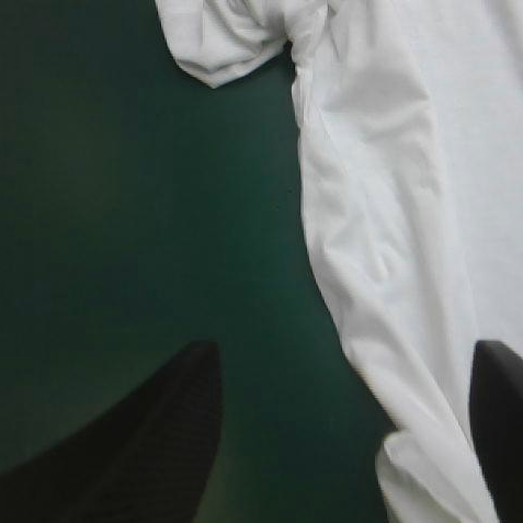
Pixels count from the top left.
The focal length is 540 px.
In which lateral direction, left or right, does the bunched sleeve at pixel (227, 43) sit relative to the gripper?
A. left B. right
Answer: A
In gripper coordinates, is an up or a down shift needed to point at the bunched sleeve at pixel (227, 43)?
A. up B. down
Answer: A
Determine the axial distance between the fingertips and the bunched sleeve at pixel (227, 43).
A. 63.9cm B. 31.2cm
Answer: B
